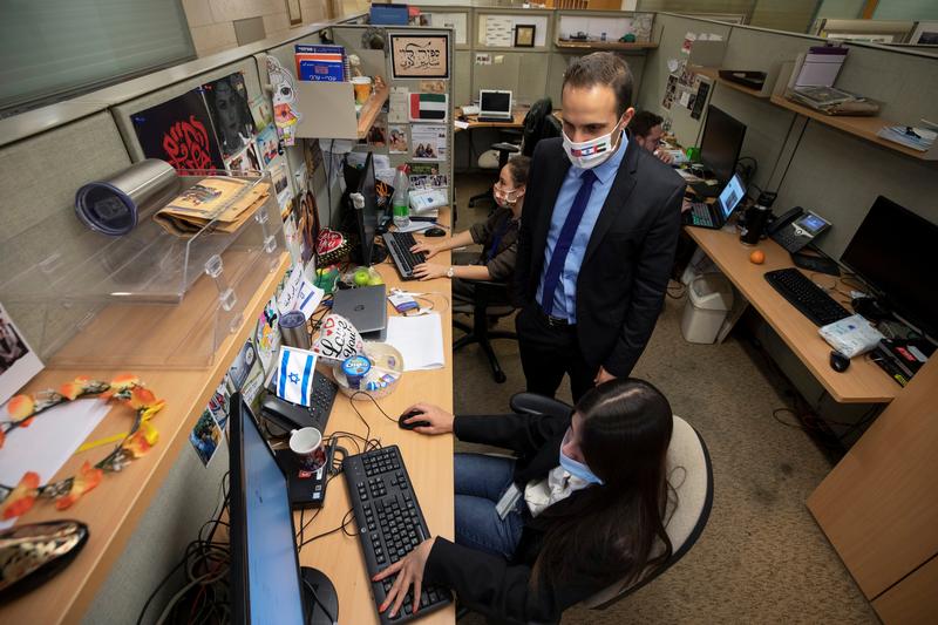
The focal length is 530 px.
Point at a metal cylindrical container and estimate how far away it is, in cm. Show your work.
Location: (124, 196)
Endpoints: (79, 218), (175, 170)
Apparent size = sqrt((175 - 79)^2 + (218 - 170)^2) = 107 px
Real size: about 15.2 cm
Depth = focal length * real size / apparent size = 530 * 15.2 / 107 = 75.3 cm
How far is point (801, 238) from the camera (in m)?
2.214
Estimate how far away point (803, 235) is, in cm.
221.4
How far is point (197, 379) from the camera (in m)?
0.685
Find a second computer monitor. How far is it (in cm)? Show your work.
Location: (721, 143)
Endpoints: (721, 110), (721, 183)
Apparent size = 183 - 110 = 73 px
Real size: about 36.8 cm
Depth = focal length * real size / apparent size = 530 * 36.8 / 73 = 267.2 cm
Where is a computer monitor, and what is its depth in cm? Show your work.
Location: (259, 529)
Endpoints: (238, 393), (273, 620)
Apparent size = sqrt((273 - 238)^2 + (620 - 393)^2) = 230 px
Real size: about 35.1 cm
Depth = focal length * real size / apparent size = 530 * 35.1 / 230 = 80.9 cm
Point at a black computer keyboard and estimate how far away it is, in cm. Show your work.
Location: (389, 523)
Endpoints: (368, 453), (413, 617)
Apparent size = sqrt((413 - 368)^2 + (617 - 453)^2) = 170 px
Real size: about 36.2 cm
Depth = focal length * real size / apparent size = 530 * 36.2 / 170 = 112.9 cm
